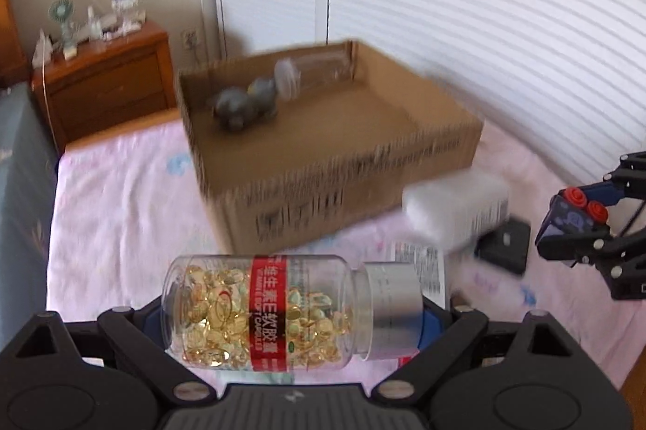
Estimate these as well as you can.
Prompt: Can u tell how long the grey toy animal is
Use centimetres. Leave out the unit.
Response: 7.4

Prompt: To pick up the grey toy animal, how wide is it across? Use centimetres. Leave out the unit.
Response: 4.1

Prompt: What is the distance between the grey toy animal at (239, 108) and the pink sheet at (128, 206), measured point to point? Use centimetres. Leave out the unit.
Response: 15.4

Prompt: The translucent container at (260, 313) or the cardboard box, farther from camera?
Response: cardboard box

